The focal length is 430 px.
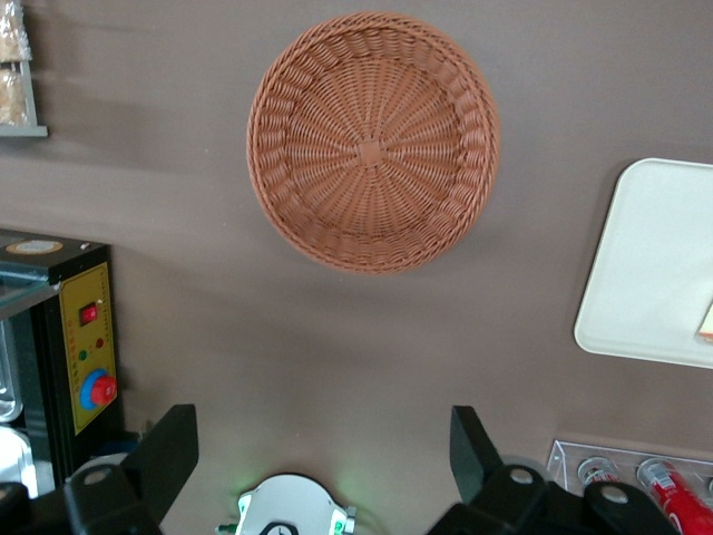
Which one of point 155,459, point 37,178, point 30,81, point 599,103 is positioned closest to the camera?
point 155,459

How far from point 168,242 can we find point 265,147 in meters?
0.213

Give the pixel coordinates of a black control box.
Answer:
[67, 347]

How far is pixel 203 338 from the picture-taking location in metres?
0.663

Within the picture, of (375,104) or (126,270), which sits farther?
(126,270)

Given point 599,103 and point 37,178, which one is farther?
point 37,178

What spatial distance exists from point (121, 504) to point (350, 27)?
1.583ft

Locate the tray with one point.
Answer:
(657,256)

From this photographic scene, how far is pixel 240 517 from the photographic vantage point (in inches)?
30.47

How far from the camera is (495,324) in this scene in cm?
61.2

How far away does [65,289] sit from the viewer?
54.0cm

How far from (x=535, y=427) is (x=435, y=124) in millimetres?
474

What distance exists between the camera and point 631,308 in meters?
0.586

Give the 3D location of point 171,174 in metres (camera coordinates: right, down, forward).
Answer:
(-0.256, -0.135, 0.585)

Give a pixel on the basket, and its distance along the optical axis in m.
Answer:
(374, 140), 0.532 m

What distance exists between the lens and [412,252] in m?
0.543

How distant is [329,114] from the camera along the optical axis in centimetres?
53.0

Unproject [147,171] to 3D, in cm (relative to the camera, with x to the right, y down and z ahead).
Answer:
(-28.9, -14.0, 58.7)

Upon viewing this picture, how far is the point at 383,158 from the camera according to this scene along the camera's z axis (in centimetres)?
53.9

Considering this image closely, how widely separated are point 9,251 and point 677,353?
903mm
